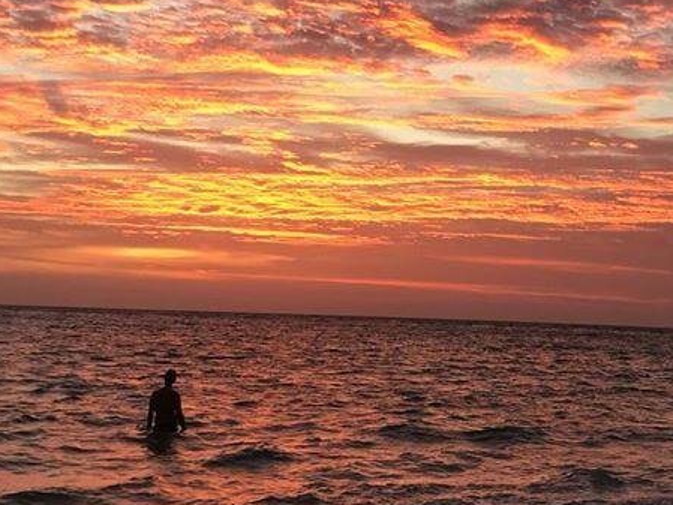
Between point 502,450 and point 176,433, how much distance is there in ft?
29.9

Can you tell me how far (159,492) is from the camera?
76.4 ft

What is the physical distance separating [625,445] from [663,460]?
134 inches

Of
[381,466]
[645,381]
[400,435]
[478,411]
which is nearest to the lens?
[381,466]

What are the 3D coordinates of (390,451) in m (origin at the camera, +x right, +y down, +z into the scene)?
(1.54, 5.39, 30.38)

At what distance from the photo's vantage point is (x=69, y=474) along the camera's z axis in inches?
993

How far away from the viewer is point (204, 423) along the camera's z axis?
3720 centimetres

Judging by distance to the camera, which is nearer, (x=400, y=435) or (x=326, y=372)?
(x=400, y=435)

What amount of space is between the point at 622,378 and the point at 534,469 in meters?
44.1

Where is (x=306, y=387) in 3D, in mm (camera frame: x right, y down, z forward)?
(-1358, 6753, 56617)

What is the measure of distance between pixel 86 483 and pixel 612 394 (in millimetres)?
35903

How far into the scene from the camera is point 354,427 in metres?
36.8

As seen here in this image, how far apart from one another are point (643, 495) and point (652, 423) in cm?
1609

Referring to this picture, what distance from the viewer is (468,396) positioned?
51.5 metres

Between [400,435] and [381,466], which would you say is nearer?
[381,466]

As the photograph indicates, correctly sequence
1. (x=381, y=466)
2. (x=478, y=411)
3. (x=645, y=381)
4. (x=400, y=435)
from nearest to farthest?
(x=381, y=466) < (x=400, y=435) < (x=478, y=411) < (x=645, y=381)

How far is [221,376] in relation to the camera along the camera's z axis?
6418cm

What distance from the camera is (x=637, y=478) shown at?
26.0 m

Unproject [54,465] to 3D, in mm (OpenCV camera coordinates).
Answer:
(-6314, 4806, 26520)

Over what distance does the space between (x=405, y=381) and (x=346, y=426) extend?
84.5ft

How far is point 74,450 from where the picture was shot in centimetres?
2935

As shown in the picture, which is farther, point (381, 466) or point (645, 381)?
point (645, 381)

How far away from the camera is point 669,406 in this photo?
4676 centimetres
